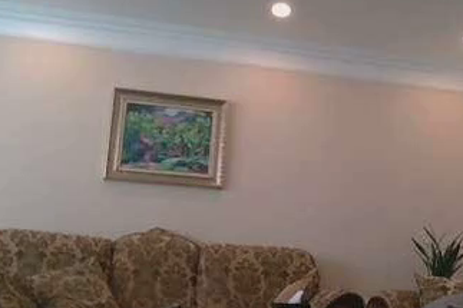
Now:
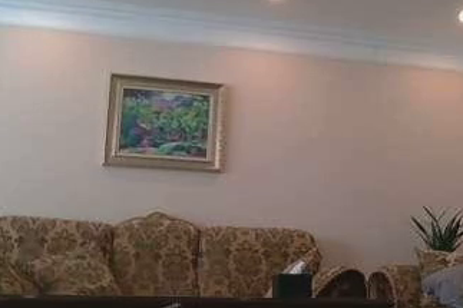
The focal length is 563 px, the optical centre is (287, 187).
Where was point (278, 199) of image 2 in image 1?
[279, 217]
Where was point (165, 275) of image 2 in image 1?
[164, 293]
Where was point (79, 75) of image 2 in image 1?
[83, 88]
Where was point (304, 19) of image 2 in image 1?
[309, 37]
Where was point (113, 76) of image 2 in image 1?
[117, 90]
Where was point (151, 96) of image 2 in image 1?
[154, 111]
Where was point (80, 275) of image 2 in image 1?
[79, 292]
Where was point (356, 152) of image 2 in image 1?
[357, 171]
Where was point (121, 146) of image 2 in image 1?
[123, 161]
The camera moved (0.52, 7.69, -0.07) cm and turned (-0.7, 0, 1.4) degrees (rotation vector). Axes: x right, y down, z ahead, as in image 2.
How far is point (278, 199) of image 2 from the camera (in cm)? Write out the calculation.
Match in image 1: (279, 217)
Lens distortion: small
Without the rotation = (279, 217) rotated by (0.7, 0, -1.4) degrees = (280, 210)
Parallax in y = 210 - 199 = 11 px
Pixels from centre = 210 - 187 = 23 px
Depth = (focal length × move down - pixels from centre × move ahead) / parallax = (563 × 7.69 - 23 × (-0.07)) / 11 = (4329.47 - (-1.61)) / 11 = 4331.08 / 11 = 393.7 cm
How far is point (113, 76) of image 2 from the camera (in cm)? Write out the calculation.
Match in image 1: (117, 90)
Lens distortion: small
Without the rotation = (117, 90) rotated by (0.7, 0, -1.4) degrees = (114, 87)
Parallax in y = 87 - 76 = 11 px
Pixels from centre = 87 - 187 = -100 px
Depth = (focal length × move down - pixels from centre × move ahead) / parallax = (563 × 7.69 - (-100) × (-0.07)) / 11 = (4329.47 - 7) / 11 = 4322.47 / 11 = 393.0 cm
